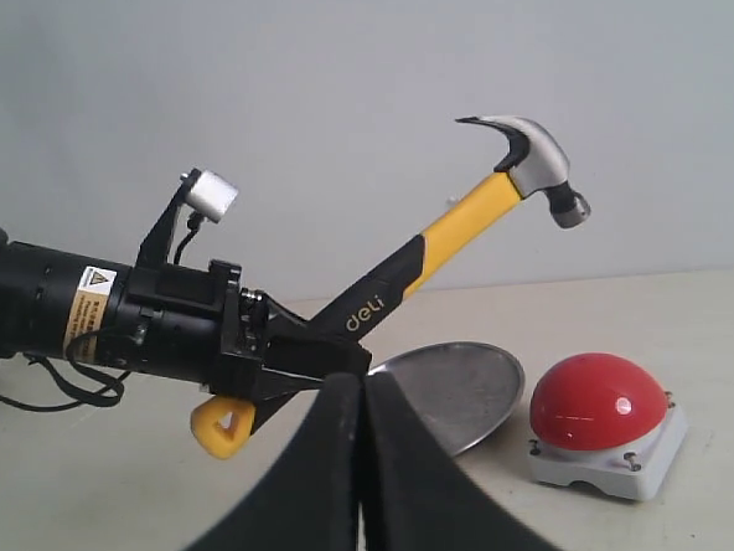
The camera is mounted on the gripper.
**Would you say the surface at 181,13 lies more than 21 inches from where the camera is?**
Yep.

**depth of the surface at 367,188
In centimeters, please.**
Looks like 84.5 centimeters.

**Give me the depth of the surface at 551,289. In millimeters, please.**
Its depth is about 750 millimeters.

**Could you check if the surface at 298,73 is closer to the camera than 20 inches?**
Nope.

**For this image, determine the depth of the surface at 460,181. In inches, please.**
Estimated at 30.4 inches.

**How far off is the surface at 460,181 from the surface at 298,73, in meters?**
Estimated: 0.261 meters.

